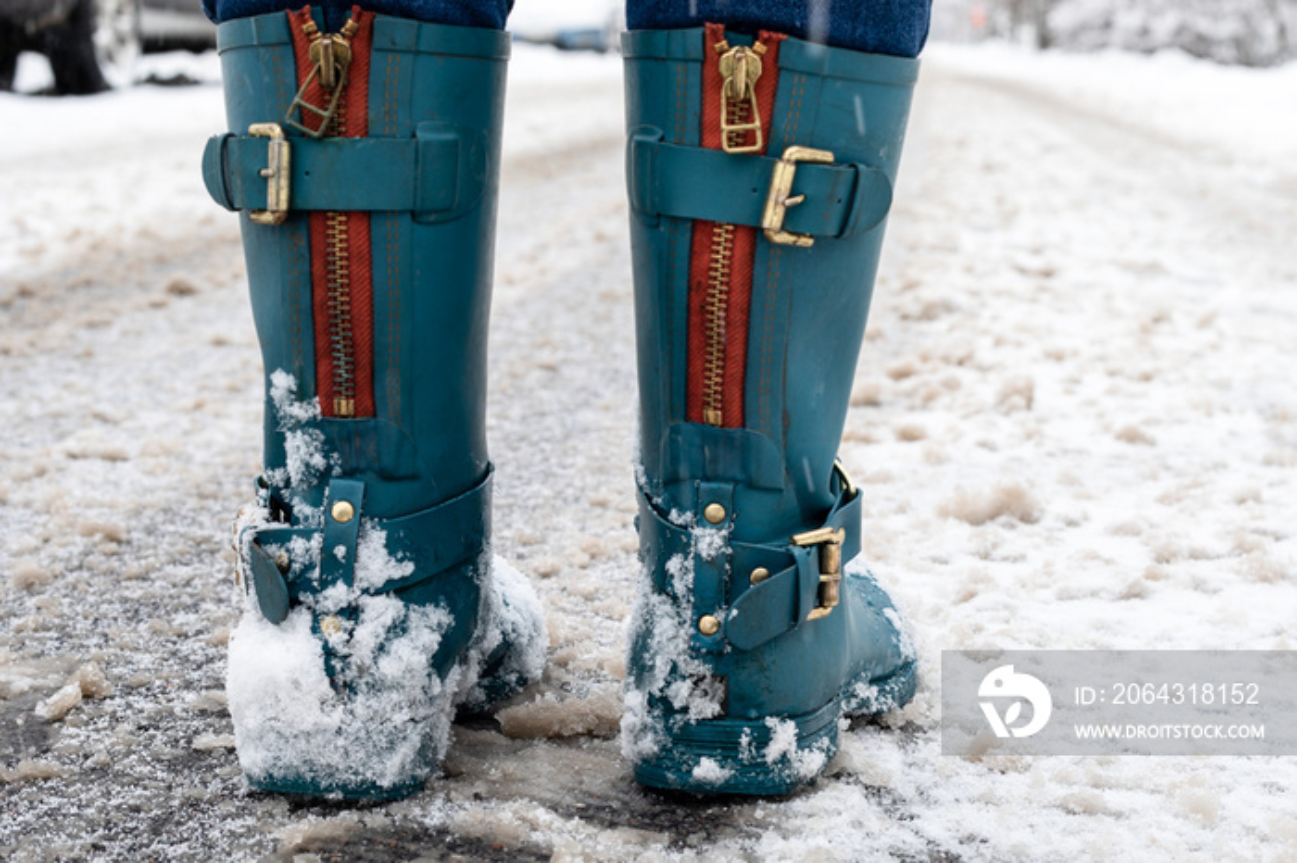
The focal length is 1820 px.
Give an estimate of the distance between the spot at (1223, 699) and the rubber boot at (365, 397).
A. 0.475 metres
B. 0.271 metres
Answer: A.
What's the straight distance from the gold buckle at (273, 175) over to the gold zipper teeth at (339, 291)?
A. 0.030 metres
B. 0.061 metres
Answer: B.
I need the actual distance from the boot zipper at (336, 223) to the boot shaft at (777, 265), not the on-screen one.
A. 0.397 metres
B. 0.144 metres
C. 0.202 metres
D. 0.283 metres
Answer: C.
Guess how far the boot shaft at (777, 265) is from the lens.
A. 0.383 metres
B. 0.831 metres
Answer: B.
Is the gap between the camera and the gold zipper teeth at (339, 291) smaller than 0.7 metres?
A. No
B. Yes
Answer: A.
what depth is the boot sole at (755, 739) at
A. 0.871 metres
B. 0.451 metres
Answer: A.
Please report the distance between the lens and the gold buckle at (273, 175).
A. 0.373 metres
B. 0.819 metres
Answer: B.
